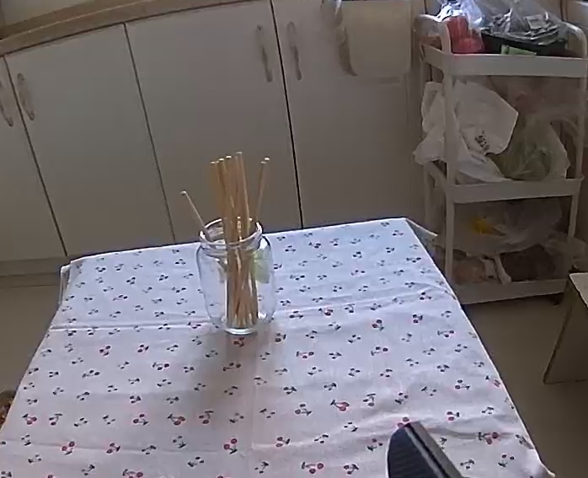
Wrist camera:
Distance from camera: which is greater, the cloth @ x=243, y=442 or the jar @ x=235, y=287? I think the jar.
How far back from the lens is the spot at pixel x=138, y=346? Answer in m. Roughly 0.578 m from the viewpoint.
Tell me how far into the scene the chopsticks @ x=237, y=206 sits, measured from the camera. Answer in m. Looks like 0.568 m.
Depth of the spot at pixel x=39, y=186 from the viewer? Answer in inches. About 55.8 in.
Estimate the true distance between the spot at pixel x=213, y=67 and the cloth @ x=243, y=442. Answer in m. Just about 1.029 m.
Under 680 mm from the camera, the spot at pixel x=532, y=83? Nope.
